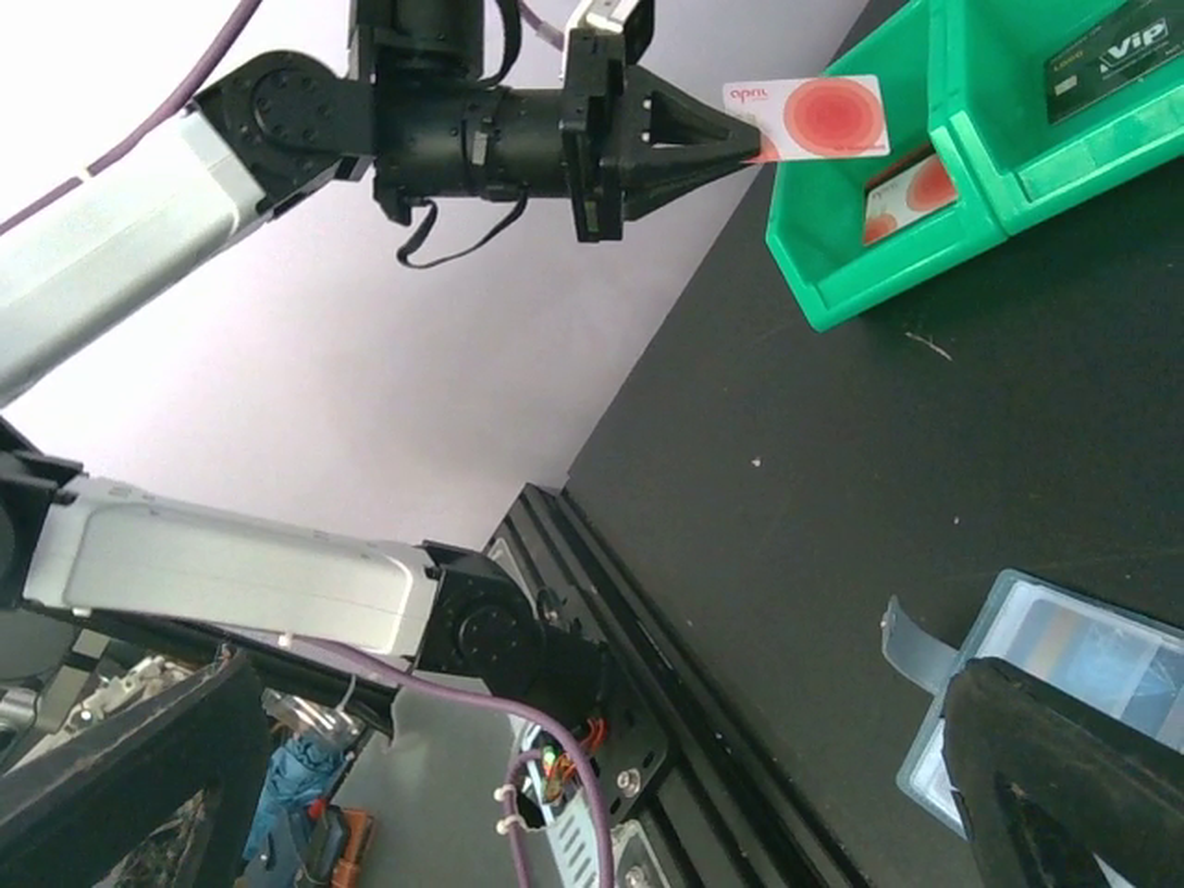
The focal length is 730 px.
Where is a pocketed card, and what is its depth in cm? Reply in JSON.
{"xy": [820, 119], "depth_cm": 38.4}
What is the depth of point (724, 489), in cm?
50.1
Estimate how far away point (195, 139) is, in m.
0.34
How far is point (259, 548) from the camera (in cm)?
38.2
